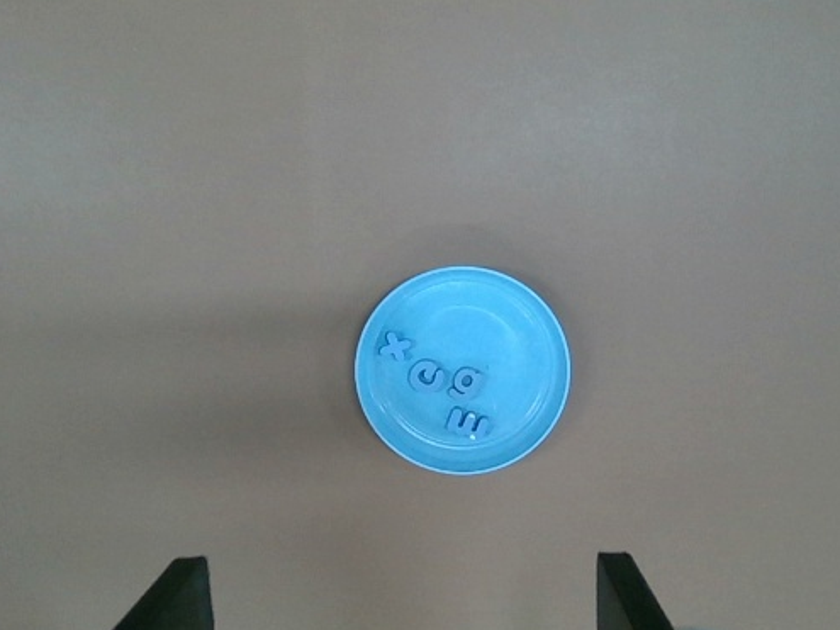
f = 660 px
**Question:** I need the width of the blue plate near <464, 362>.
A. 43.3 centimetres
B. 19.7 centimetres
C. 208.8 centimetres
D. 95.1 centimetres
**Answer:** B

